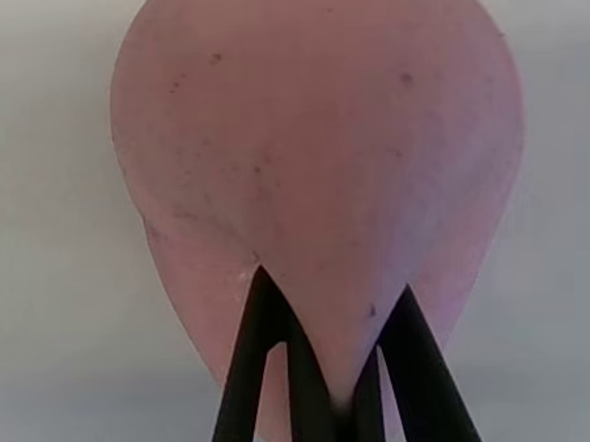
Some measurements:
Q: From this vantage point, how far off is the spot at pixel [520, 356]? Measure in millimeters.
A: 210 millimeters.
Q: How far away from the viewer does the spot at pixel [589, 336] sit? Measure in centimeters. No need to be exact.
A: 21 centimeters.
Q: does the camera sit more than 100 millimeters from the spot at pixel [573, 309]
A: Yes.
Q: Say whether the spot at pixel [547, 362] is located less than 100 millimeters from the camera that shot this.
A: No.
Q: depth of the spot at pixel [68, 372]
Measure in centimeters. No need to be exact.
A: 20 centimeters.
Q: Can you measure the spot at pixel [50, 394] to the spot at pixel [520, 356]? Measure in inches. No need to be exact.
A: 5 inches.
